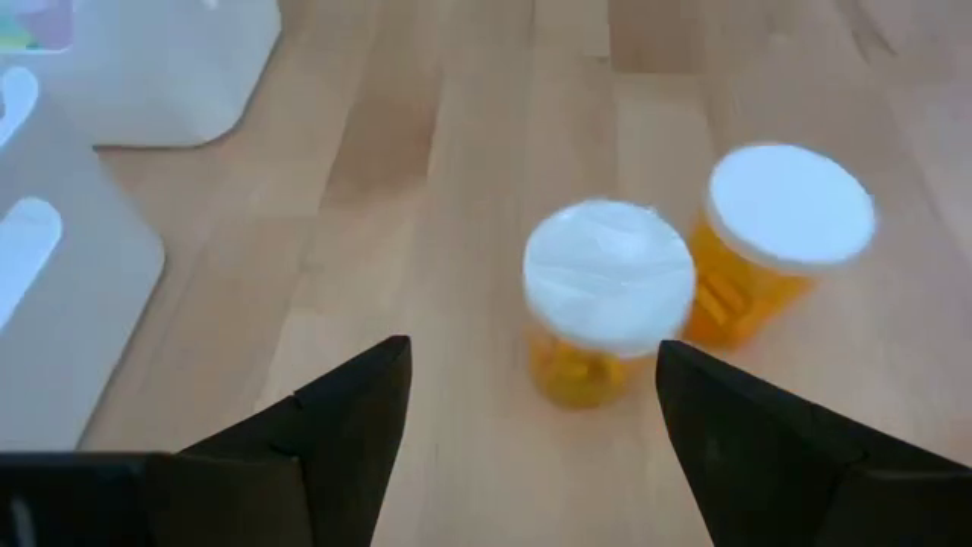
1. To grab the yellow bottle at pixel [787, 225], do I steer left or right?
Right, judging by the image.
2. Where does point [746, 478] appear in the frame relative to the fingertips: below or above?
In the frame, point [746, 478] is below the fingertips.
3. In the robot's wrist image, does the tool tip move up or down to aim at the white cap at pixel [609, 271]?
In the picture, up.
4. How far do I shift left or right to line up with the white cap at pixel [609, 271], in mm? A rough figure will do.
From here, 19 millimetres right.
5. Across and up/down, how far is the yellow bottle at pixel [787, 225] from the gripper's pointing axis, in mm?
Go 71 millimetres right and 23 millimetres up.
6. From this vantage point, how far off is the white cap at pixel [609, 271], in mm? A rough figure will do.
Approximately 122 millimetres.
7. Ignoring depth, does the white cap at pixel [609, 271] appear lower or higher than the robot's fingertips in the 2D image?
The white cap at pixel [609, 271] is higher in the 2D image.
